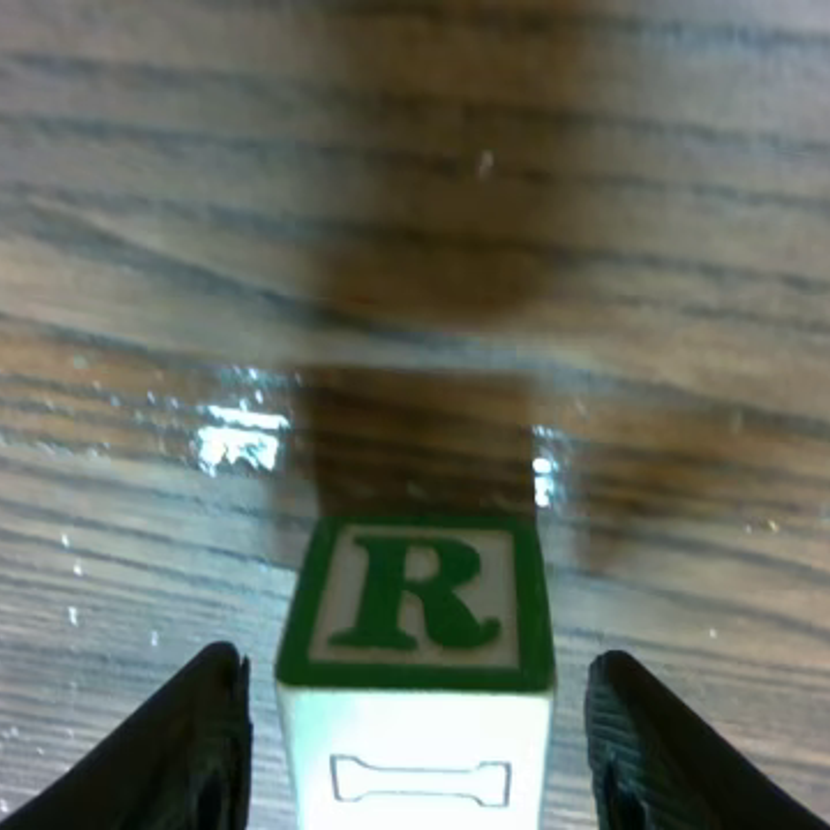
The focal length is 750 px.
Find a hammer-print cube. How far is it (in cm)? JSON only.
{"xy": [413, 653], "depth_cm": 8.2}
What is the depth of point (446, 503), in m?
0.101
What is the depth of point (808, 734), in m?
0.121
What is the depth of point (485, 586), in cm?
9.0
